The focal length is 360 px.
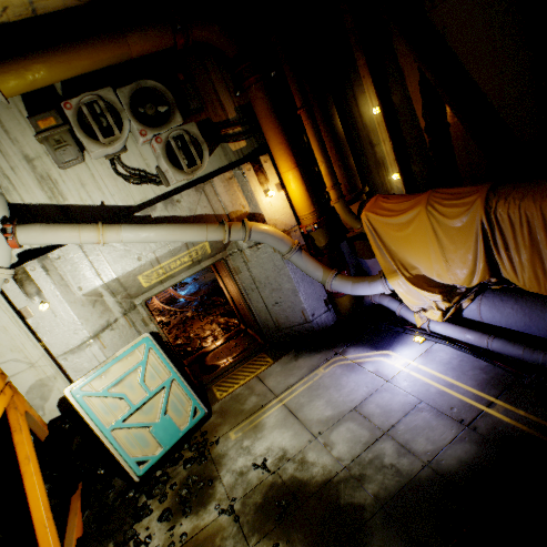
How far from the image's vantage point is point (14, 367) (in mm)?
6272

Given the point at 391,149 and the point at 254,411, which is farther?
the point at 391,149

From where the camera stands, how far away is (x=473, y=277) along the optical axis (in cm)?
543

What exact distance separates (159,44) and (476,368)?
7.26 m

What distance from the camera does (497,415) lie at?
14.3 feet

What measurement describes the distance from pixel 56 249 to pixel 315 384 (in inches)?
204

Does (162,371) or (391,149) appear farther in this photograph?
(391,149)

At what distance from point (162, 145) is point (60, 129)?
152 centimetres

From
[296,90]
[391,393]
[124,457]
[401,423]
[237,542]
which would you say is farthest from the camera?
[296,90]

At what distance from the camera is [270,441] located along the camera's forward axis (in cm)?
570

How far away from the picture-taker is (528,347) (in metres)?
4.73

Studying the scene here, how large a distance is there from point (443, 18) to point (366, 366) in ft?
18.4

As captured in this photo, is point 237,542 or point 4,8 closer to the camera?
point 237,542

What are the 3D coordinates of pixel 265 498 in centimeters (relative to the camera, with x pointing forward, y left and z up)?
(475, 9, -308)

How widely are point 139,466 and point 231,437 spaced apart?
1.61 meters

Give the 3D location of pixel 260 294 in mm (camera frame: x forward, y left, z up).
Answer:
(8028, 279, -493)

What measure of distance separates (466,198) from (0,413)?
24.6ft

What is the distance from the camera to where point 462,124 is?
5482 millimetres

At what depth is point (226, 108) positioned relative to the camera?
23.6 feet

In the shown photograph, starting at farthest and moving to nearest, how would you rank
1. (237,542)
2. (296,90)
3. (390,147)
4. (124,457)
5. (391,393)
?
(390,147), (296,90), (124,457), (391,393), (237,542)

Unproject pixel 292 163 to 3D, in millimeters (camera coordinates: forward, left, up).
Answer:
(7160, -397, 2178)

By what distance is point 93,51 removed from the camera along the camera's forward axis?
5.66 meters

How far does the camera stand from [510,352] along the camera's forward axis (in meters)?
4.91
